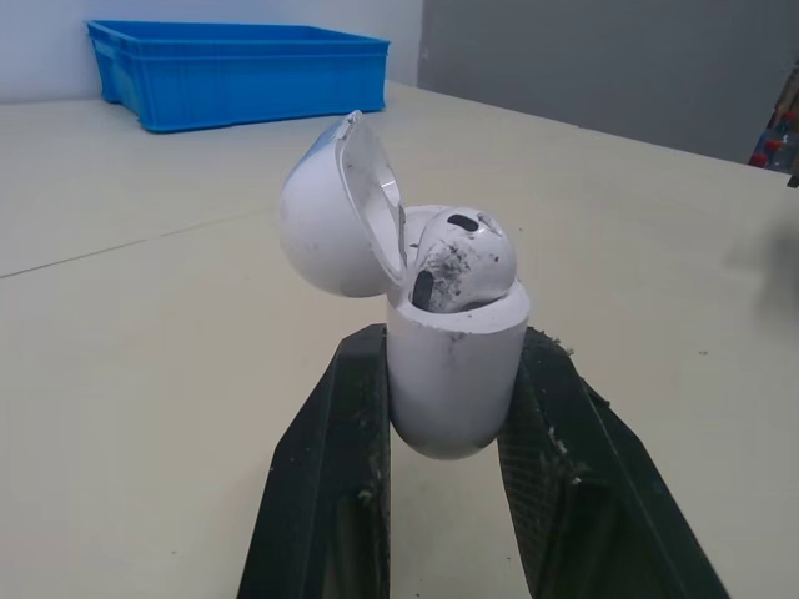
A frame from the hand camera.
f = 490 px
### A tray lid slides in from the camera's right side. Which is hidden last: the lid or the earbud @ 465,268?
the lid

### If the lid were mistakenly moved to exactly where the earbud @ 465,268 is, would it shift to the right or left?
right

